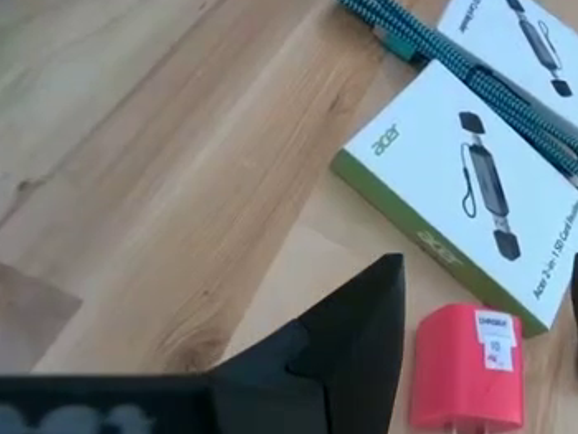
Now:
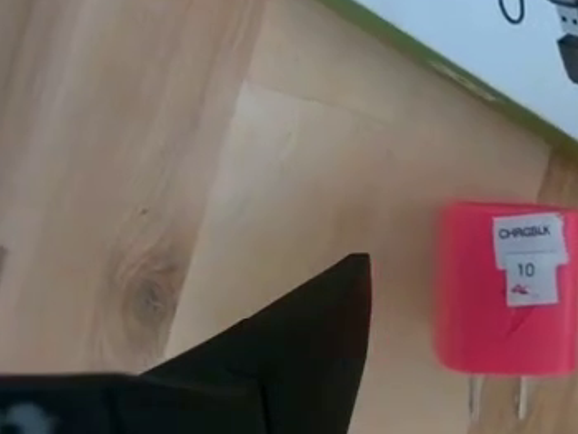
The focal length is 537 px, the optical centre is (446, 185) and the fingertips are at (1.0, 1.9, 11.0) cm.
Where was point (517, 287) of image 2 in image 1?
[490, 356]
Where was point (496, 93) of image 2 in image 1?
[459, 254]
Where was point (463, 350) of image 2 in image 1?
[459, 400]
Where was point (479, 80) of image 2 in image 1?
[451, 245]
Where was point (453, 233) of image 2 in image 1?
[446, 320]
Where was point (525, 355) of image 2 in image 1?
[497, 406]
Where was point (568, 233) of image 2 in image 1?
[516, 328]
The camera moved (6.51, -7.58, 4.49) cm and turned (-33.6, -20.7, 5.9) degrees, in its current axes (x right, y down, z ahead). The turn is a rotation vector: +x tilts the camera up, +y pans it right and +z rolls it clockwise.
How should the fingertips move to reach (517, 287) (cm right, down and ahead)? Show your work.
Same point in image 1: (490, 356)
Lens distortion: small
Without the rotation = (490, 356) rotated by (33.6, 20.7, -5.9) degrees = (708, 12)
Shift in y = 12 − 287 = -275 px
Pixels from centre = 12 − 185 = -173 px
Depth = (focal length × move down − pixels from centre × move ahead) / shift = (537 × (-7.58) − (-173) × 4.49) / (-275) = (-4070.46 − (-776.77)) / (-275) = -3293.69 / (-275) = 12.0 cm
Right of the camera = (x − centre x) × depth / focal length = (517 − 446) × 12.0 / 537 = 1.6 cm
Down from the camera = (y − centre y) × depth / focal length = (287 − 185) × 12.0 / 537 = 2.3 cm
Offset = (right, down, depth) − fingertips = (1.6, 2.3, 12.0) − (1.0, 1.9, 11.0) = (0.6, 0.4, 1.0) cm
Would closing now pinch that exact spot? maybe
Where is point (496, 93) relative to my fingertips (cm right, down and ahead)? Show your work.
Same point in image 1: (459, 254)
Lens distortion: small
Without the rotation = (459, 254) rotated by (33.6, 20.7, -5.9) degrees = (673, -107)
Shift in y = -107 − 93 = -200 px
Pixels from centre = -107 − 185 = -292 px
Depth = (focal length × move down − pixels from centre × move ahead) / shift = (537 × (-7.58) − (-292) × 4.49) / (-200) = (-4070.46 − (-1311.08)) / (-200) = -2759.38 / (-200) = 13.8 cm
Right of the camera = (x − centre x) × depth / focal length = (496 − 446) × 13.8 / 537 = 1.3 cm
Down from the camera = (y − centre y) × depth / focal length = (93 − 185) × 13.8 / 537 = -2.4 cm
Offset = (right, down, depth) − fingertips = (1.3, -2.4, 13.8) − (1.0, 1.9, 11.0) = (0.3, -4.3, 2.8) cm
Would closing now pinch that exact spot? no
